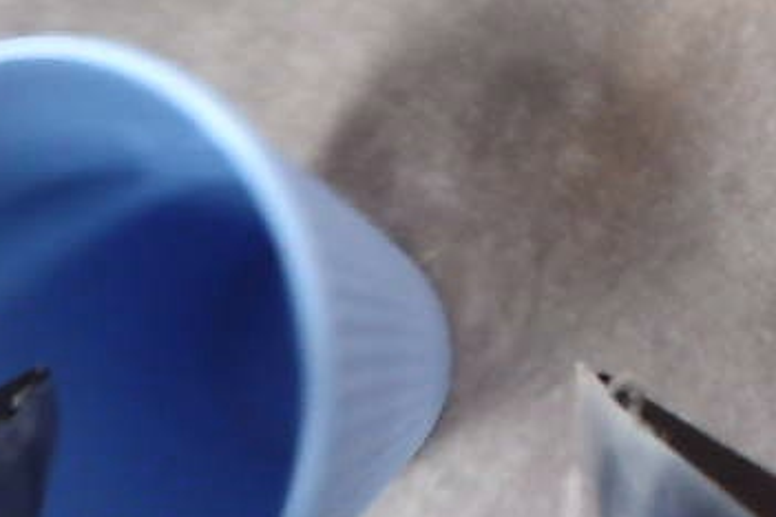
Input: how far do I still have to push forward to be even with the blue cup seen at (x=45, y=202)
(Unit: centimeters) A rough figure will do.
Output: about 5 cm
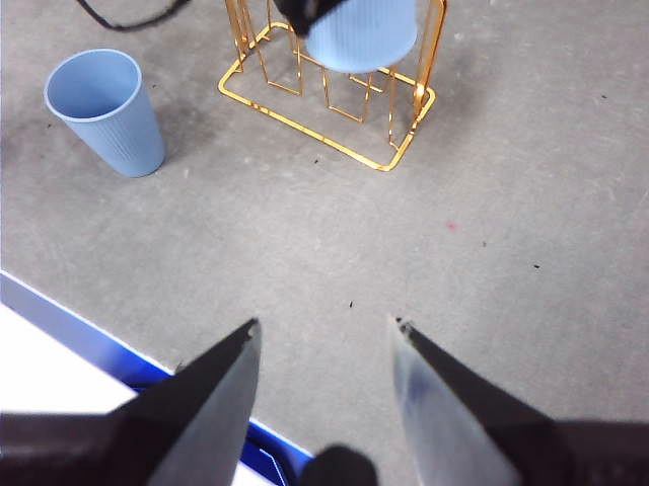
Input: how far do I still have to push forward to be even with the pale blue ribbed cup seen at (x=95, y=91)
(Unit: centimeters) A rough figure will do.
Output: about 37 cm
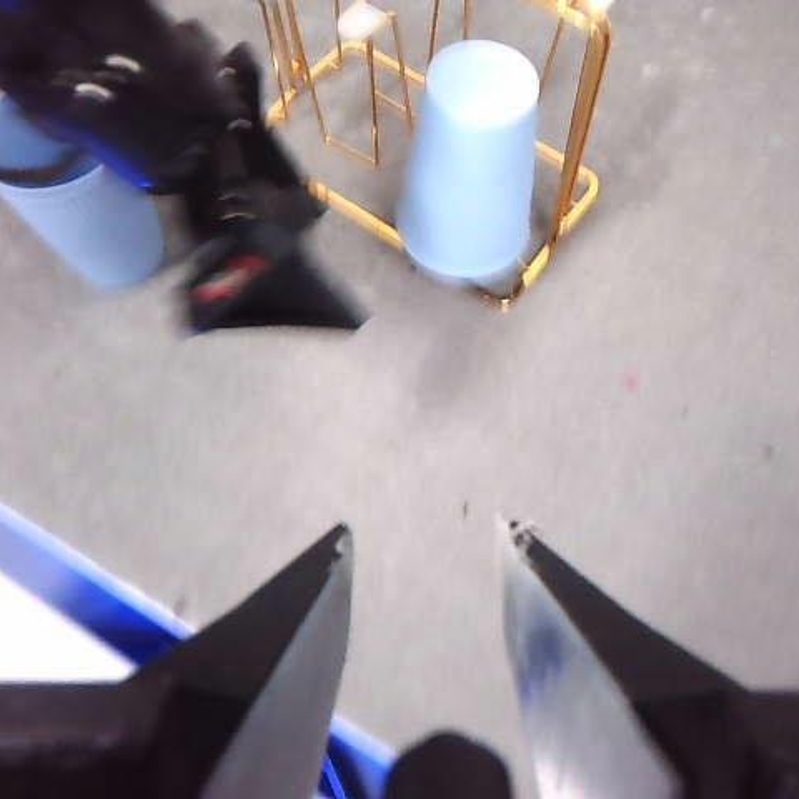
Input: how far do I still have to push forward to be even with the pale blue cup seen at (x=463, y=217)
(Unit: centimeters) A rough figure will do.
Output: about 31 cm
